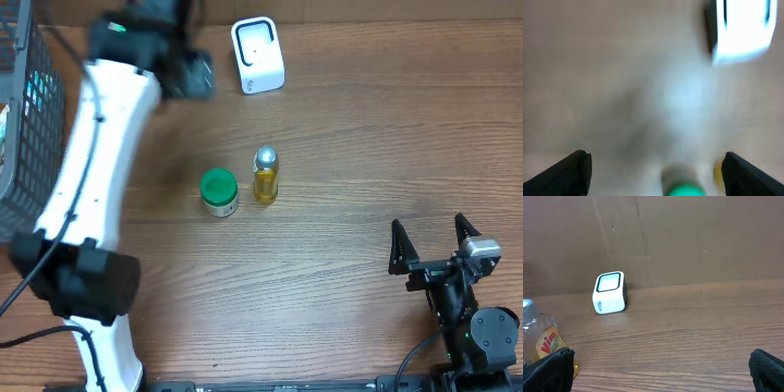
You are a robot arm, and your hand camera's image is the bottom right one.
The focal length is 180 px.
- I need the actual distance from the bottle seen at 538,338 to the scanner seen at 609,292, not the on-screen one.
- 25.4 cm.
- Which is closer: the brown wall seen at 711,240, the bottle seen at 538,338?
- The bottle.
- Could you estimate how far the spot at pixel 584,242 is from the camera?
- 64.3 cm.
